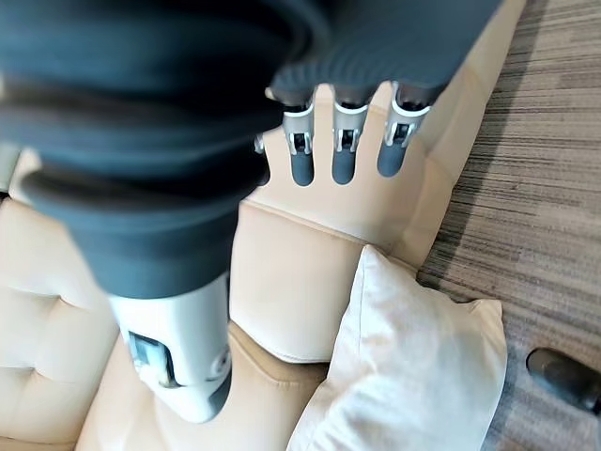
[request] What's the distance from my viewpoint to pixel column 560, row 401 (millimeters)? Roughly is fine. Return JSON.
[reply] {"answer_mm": 456}
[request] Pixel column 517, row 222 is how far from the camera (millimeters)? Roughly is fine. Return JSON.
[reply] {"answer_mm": 556}
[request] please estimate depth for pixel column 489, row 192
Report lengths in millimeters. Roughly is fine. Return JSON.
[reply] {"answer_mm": 597}
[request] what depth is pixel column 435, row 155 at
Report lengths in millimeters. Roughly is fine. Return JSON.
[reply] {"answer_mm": 470}
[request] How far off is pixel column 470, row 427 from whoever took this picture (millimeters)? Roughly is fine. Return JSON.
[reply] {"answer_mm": 407}
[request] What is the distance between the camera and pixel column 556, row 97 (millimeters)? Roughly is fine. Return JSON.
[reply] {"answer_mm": 564}
